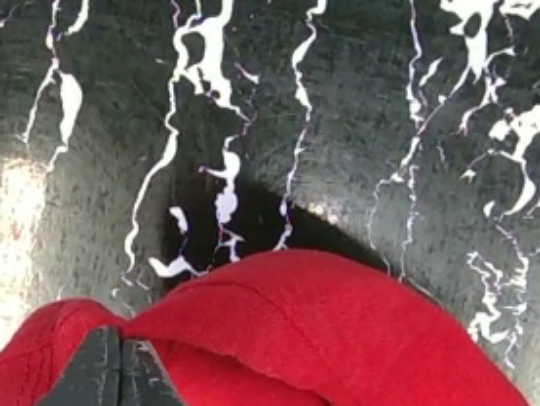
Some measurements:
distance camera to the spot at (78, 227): 30.7 centimetres
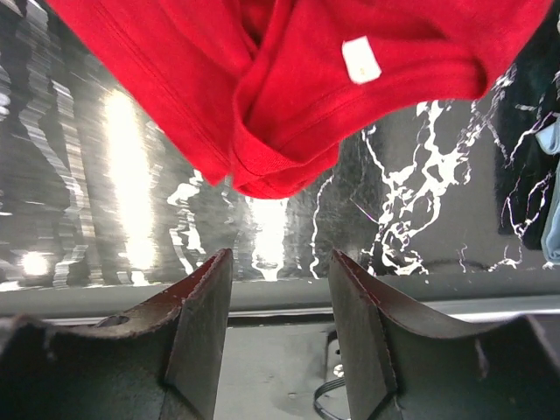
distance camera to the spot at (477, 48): 21.8 centimetres
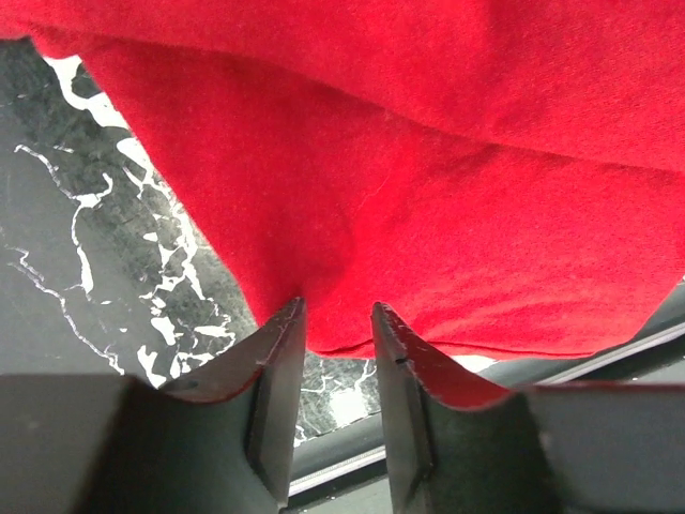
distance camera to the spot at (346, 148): 13.8 centimetres
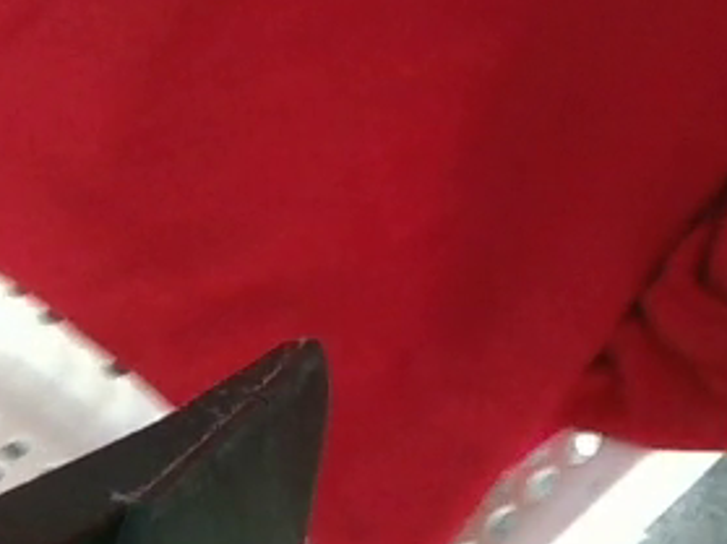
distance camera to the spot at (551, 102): 18.9 centimetres
